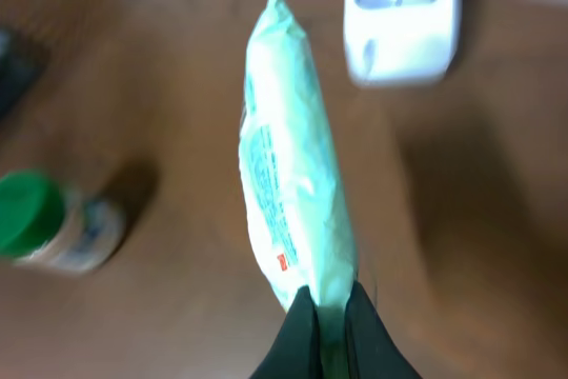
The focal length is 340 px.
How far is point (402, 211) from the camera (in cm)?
26.8
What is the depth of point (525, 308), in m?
0.222
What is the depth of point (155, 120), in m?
0.375
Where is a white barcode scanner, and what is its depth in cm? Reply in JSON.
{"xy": [403, 39], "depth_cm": 26.9}
